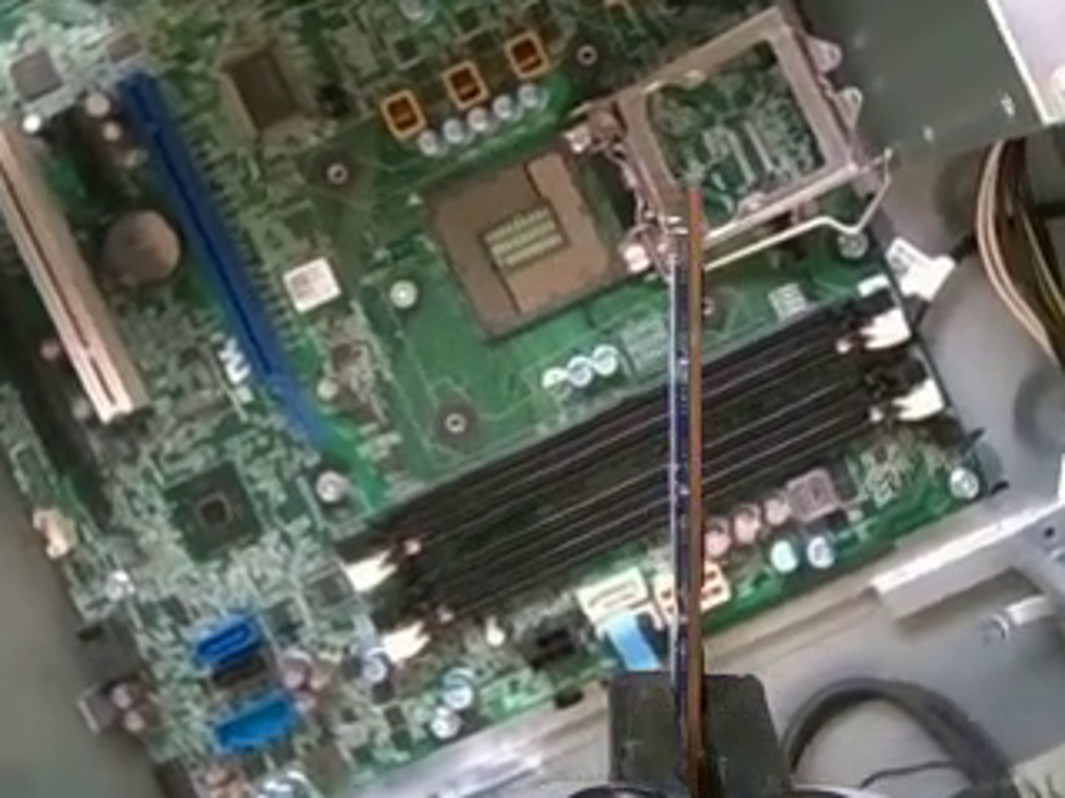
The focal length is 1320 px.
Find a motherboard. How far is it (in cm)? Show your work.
Position in the image: (272, 212)
Edges: (8, 459), (856, 106)
Apparent span = √((856 - 8)² + (459 - 106)²) = 919 px
True span ≈ 24.8 cm
Depth = focal length × true span / apparent span = 1320 × 24.8 / 919 = 35.6 cm
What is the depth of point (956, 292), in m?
0.36
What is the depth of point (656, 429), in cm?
35.7
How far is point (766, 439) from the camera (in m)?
0.35
